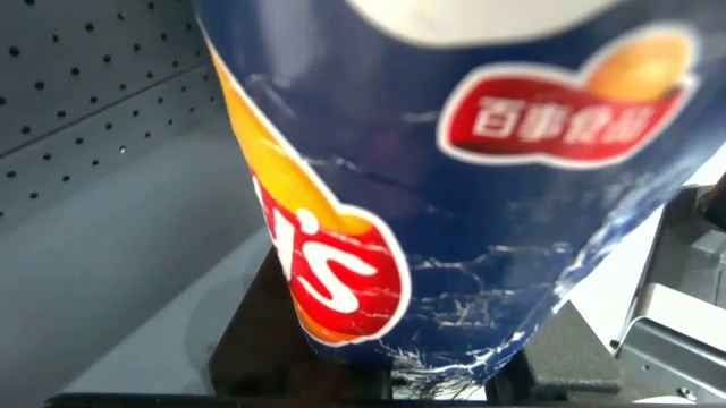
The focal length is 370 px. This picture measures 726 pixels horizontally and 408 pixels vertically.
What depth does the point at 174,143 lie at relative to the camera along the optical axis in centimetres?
35.7

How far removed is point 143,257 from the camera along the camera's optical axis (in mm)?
272

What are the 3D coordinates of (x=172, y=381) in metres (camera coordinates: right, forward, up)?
(-0.112, 0.219, -0.103)

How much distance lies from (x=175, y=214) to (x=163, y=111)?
110mm

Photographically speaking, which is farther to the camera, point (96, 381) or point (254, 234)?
point (254, 234)

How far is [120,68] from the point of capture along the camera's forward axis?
0.978ft

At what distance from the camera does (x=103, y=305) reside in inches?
9.63

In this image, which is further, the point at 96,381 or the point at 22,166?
the point at 22,166

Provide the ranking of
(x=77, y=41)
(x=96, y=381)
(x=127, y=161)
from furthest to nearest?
1. (x=127, y=161)
2. (x=77, y=41)
3. (x=96, y=381)

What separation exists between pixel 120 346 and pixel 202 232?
0.094m

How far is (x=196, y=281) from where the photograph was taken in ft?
0.861

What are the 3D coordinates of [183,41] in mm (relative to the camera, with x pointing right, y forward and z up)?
(-159, 327, 148)

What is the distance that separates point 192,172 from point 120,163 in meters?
0.065

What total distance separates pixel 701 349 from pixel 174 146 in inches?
20.99

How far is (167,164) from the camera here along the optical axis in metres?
0.338

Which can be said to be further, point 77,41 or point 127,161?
point 127,161

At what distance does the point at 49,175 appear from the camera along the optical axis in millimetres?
290

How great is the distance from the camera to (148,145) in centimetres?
34.6

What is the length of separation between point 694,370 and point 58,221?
0.574 metres

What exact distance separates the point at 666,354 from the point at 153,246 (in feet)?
1.559

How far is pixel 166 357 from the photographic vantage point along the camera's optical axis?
0.227 meters

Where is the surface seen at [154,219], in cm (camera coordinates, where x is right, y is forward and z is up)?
(-16.6, 29.6, -0.9)

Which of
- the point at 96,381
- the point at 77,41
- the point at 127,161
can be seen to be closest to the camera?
the point at 96,381
